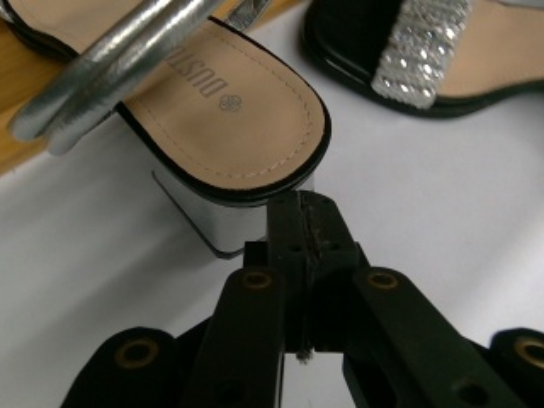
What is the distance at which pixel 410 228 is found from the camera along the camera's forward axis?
183mm

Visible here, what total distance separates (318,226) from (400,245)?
0.10 m

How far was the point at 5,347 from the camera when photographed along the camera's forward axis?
0.465 feet

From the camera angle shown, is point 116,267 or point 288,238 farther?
point 116,267

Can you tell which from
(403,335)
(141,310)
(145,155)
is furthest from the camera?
(145,155)

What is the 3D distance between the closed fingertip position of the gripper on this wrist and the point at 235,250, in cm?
5.4

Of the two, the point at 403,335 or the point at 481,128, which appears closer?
the point at 403,335

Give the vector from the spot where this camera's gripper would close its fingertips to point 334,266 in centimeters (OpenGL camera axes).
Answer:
(0.5, -0.6, 3.3)

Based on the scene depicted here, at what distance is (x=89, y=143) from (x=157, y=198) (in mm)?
42

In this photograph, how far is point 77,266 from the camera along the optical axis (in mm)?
155

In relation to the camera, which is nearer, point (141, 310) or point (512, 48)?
point (141, 310)

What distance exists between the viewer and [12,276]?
0.491 ft

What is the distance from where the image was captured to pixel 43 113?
4.41 inches

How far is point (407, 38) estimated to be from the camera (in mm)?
175

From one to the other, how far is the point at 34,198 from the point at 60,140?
5.9 centimetres

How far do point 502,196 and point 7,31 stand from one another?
0.874 ft

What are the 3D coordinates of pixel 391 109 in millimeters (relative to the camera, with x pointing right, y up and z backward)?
(66, 52, -204)

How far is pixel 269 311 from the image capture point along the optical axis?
0.212 ft

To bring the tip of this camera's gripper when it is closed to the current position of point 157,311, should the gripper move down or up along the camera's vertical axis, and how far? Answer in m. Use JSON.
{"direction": "down", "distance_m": 0.038}

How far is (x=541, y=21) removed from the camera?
0.21 metres

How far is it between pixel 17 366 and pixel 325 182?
0.497ft

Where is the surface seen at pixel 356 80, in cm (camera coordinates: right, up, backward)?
(4.3, 6.4, -19.1)

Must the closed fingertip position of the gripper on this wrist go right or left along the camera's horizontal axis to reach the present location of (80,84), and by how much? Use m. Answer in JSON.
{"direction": "left", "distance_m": 0.054}

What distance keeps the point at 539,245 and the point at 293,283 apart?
0.17 m

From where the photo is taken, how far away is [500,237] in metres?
0.19

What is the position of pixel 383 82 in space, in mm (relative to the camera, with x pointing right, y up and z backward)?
(55, 60, -184)

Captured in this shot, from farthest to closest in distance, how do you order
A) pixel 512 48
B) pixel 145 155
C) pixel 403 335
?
pixel 512 48
pixel 145 155
pixel 403 335
